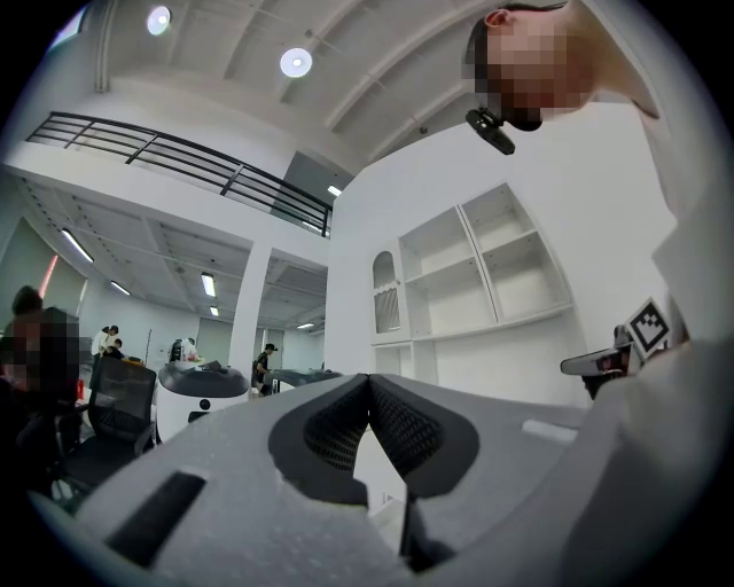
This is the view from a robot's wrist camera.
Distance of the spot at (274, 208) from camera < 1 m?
No
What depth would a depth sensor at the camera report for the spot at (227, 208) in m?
1.53 m
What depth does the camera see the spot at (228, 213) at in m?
1.53 m
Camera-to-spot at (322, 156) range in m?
3.17 m
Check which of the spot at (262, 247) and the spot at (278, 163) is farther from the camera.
The spot at (278, 163)
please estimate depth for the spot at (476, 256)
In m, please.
0.69 m
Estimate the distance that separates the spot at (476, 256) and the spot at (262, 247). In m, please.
1.98 m
